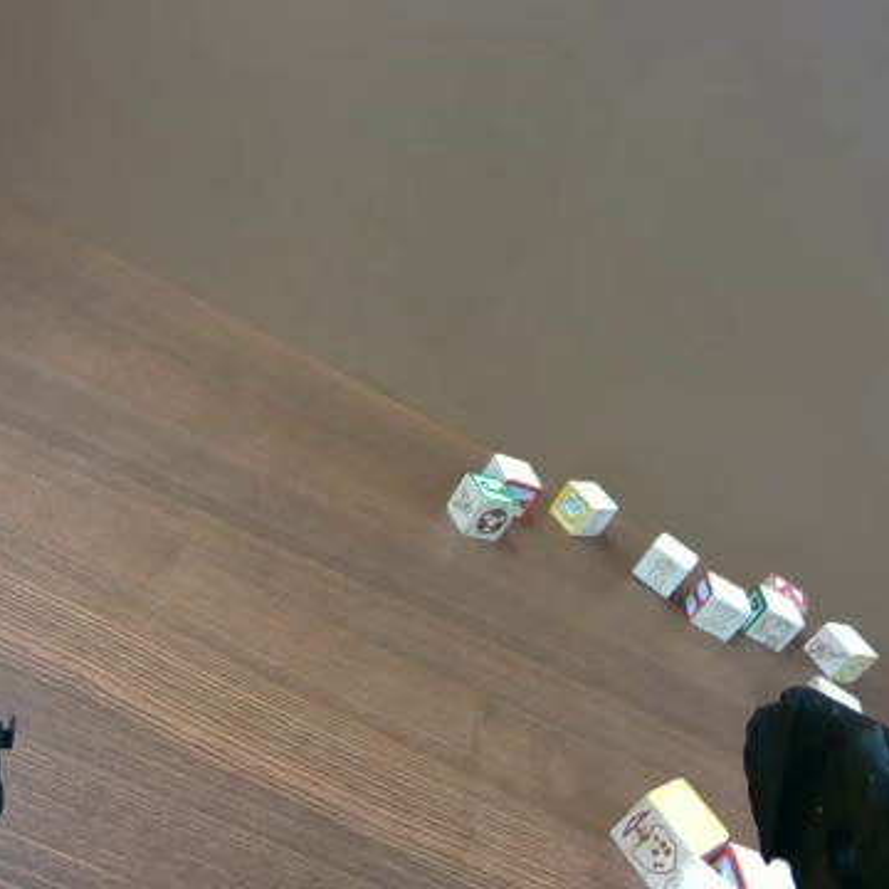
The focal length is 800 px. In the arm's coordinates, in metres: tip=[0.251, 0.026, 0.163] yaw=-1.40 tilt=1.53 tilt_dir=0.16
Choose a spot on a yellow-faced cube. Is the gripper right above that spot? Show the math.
Yellow-faced cube: at (680, 828)
Where the gripper would land: below the image
Offset right in the image ≈ 0.206 m
Offset up in the image ≈ 0.146 m
Image right, in the arm's axes = (cos(yaw), sin(yaw)) = (cos(-1.40), sin(-1.40)) = (0.170, -0.985)
Image up, in the arm's axes = (-sin(yaw), cos(yaw)) = (0.985, 0.170)
Move = offset right × image right + offset up × image up = 0.206 × (0.170, -0.985) + 0.146 × (0.985, 0.170) = (0.179, -0.178) m
Target = tip + move = (0.251, 0.026) + (0.179, -0.178) = (0.430, -0.152) m
Length of the move = √(0.179² + (-0.178)²) = 0.252 m
Lined up (within 0.02 m)? 0.252 ≥ 0.02, so no
